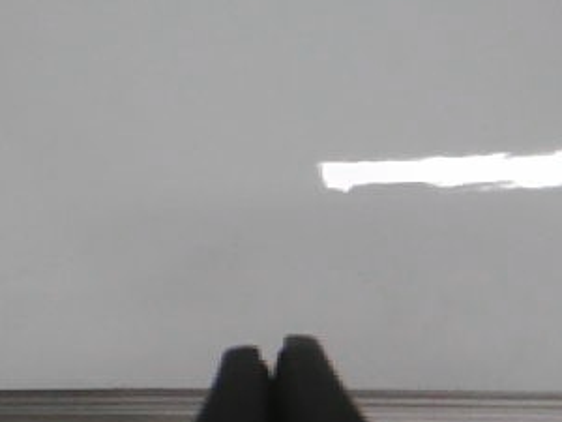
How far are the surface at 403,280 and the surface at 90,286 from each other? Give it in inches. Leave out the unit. 4.8
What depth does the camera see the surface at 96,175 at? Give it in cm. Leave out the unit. 36.2
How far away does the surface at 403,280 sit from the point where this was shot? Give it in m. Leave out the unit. 0.348
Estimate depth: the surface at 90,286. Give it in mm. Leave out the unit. 365
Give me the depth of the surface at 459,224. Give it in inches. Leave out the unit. 13.5
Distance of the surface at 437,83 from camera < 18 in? yes
